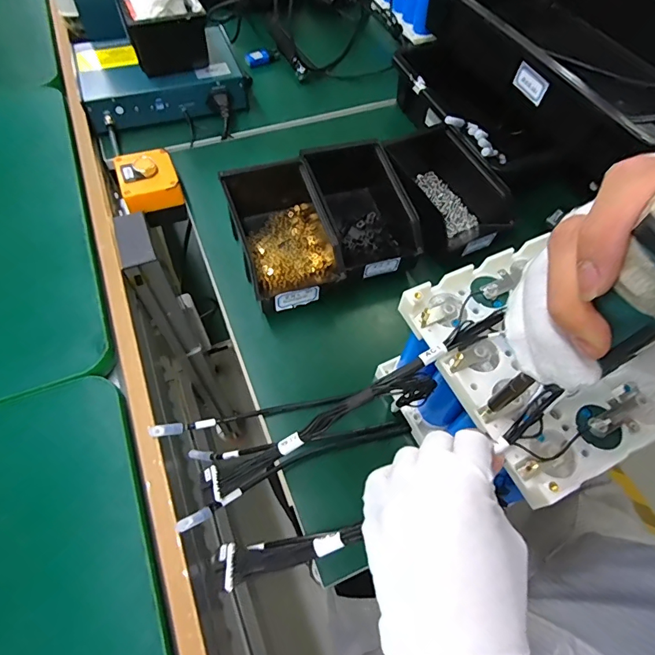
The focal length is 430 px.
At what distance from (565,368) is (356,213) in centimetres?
43.8

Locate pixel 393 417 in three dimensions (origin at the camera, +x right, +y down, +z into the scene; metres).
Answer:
(0.069, 0.093, 0.449)

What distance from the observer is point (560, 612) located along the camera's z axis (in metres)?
0.365

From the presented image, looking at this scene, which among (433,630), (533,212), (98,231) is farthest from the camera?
(533,212)

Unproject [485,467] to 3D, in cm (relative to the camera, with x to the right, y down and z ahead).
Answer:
(8.9, 7.9, 24.4)

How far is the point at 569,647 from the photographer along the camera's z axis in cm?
33.9

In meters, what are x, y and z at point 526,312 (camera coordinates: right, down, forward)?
(0.092, -0.007, 0.201)

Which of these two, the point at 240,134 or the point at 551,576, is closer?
the point at 551,576

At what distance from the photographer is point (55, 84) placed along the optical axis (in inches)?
25.30

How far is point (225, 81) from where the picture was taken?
2.127 feet

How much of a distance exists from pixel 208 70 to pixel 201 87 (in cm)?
3.4

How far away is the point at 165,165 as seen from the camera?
1.881 ft

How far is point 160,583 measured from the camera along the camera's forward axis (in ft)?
1.147

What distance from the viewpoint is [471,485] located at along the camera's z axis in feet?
0.761

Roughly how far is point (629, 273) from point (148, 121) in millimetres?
685

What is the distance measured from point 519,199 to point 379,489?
0.450m

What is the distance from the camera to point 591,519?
0.522 meters

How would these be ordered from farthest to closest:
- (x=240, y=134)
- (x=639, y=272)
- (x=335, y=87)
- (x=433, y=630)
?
(x=335, y=87) → (x=240, y=134) → (x=433, y=630) → (x=639, y=272)

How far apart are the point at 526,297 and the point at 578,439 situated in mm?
161

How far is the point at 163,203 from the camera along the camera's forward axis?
563 millimetres

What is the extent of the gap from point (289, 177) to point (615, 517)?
1.970ft

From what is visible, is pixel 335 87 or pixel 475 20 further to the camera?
pixel 335 87

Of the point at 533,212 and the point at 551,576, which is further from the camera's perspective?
the point at 533,212
